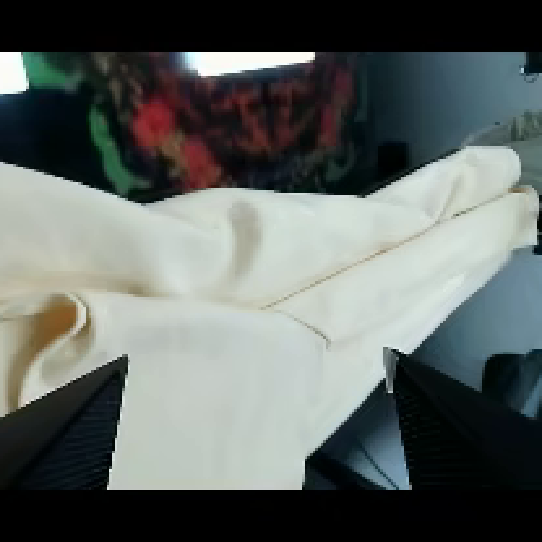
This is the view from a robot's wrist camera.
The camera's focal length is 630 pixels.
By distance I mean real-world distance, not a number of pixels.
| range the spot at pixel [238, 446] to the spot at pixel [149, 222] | 13.5 cm. |
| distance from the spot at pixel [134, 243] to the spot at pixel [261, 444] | 14.6 cm. |
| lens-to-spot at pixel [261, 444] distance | 34.9 cm. |
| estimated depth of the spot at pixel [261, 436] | 34.8 cm. |
